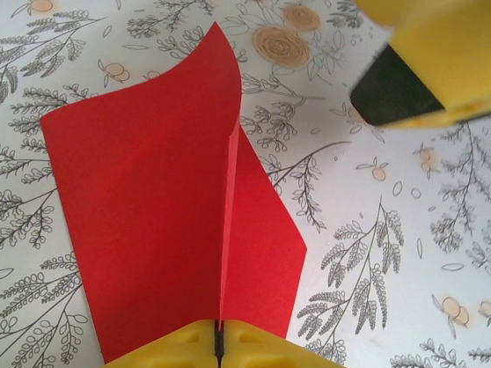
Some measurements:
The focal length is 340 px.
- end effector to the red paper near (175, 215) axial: 6.0 centimeters
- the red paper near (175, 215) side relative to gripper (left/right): Left
